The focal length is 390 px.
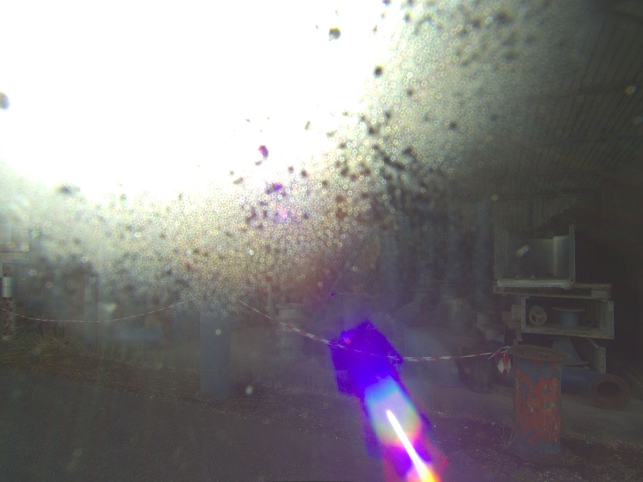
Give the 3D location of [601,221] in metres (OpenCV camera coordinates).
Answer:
(4.93, -0.33, 7.13)

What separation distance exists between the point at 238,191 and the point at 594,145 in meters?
13.5

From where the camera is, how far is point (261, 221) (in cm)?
2170

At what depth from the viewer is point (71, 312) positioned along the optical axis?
7666mm

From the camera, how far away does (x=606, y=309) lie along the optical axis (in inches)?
178

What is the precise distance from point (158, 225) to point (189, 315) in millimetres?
7673

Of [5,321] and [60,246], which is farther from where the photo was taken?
[60,246]

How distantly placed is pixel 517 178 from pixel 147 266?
13.1 m

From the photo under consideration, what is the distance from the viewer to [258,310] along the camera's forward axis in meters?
8.10

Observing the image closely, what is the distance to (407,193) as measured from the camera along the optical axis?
1741 cm

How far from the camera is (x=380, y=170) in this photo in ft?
47.5

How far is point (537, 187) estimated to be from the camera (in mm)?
15802

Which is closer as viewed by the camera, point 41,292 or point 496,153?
point 41,292

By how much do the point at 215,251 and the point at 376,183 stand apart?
7.27 metres

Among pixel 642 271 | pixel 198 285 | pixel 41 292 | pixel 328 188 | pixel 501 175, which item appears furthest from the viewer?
pixel 328 188

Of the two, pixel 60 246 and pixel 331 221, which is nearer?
pixel 60 246

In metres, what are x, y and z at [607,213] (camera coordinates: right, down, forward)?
(4.46, -0.42, 6.33)

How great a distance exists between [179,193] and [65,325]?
13.7 m

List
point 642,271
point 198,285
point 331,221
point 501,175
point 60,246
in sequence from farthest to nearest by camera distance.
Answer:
point 331,221 → point 501,175 → point 60,246 → point 198,285 → point 642,271

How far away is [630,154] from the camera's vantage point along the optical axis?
12.1 m

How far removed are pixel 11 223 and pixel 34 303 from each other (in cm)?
470

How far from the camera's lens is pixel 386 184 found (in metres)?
15.9

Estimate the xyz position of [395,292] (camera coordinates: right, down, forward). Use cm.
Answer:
(128, 85, 685)
